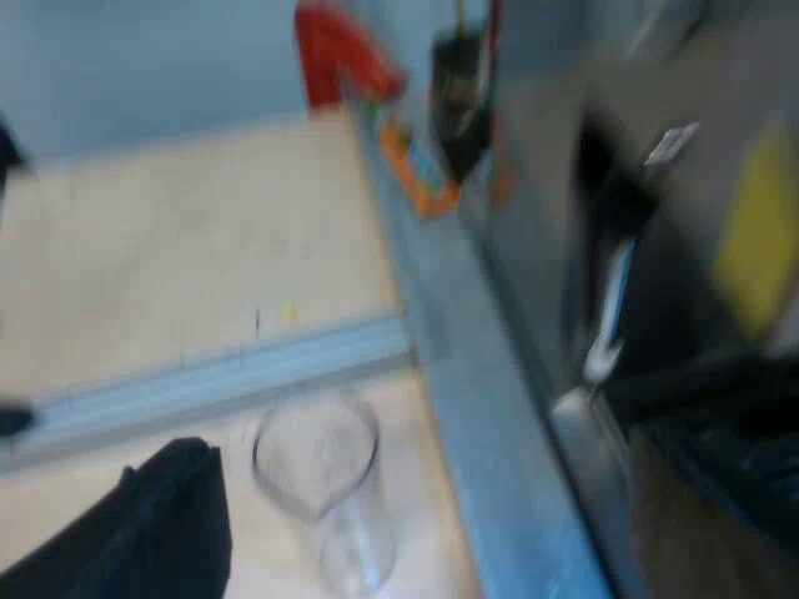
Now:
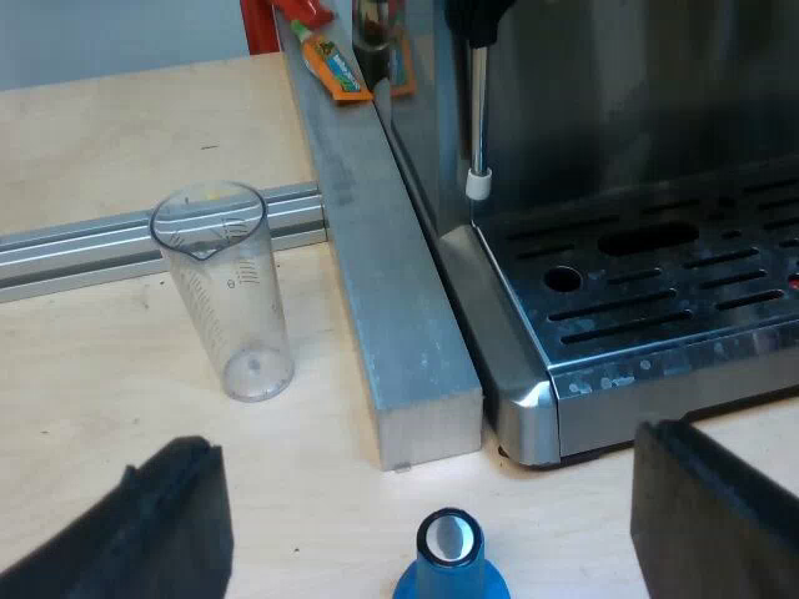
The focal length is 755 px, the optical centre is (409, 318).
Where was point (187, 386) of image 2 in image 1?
[280, 568]
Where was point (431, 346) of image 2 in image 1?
[559, 567]
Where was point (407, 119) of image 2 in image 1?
[509, 256]
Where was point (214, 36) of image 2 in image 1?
[256, 45]
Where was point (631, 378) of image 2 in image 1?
out of view
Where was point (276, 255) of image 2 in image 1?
[361, 390]
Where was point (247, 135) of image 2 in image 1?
[318, 229]
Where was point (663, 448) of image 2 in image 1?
on the gripper
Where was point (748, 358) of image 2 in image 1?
out of view
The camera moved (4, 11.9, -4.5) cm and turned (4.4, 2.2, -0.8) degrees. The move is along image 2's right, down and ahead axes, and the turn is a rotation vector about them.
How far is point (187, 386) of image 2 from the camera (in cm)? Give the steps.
In image 1: (280, 568)
Lens distortion: small
Without the rotation = (280, 568) rotated by (-4.4, -2.2, 0.8) degrees = (242, 634)
Parallax in y = 634 - 386 = 248 px
Pixels from centre = 634 - 318 = 316 px
Depth = (focal length × move down - pixels from centre × move ahead) / parallax = (755 × 11.9 - 316 × (-4.5)) / 248 = (8984.5 - (-1422)) / 248 = 10406.5 / 248 = 42.0 cm
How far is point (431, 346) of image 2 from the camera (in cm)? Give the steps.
In image 1: (559, 567)
Lens distortion: small
Without the rotation = (559, 567) rotated by (-4.4, -2.2, 0.8) degrees = (529, 633)
Parallax in y = 633 - 346 = 287 px
Pixels from centre = 633 - 318 = 315 px
Depth = (focal length × move down - pixels from centre × move ahead) / parallax = (755 × 11.9 - 315 × (-4.5)) / 287 = (8984.5 - (-1417.5)) / 287 = 10402 / 287 = 36.2 cm
